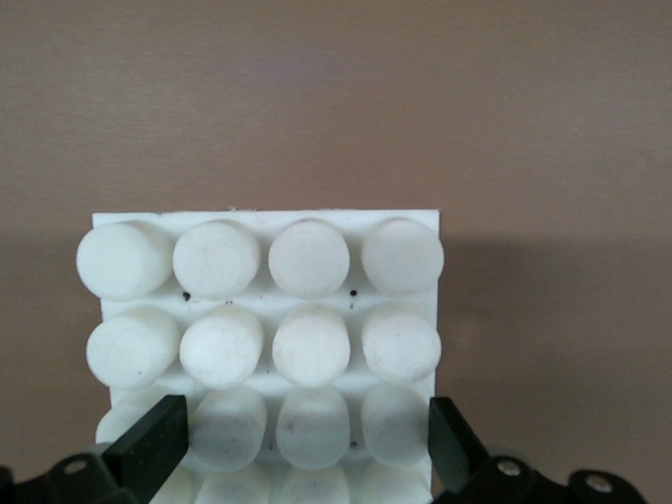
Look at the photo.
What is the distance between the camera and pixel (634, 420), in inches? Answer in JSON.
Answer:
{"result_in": 6.7}
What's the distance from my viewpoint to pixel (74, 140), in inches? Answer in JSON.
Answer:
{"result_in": 5.9}
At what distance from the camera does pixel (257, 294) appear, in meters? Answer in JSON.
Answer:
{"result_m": 0.147}
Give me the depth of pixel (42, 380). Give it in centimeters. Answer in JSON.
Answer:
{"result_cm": 16.2}
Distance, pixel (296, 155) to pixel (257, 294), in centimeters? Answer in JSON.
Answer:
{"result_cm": 5.4}
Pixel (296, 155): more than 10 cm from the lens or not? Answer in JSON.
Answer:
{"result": true}
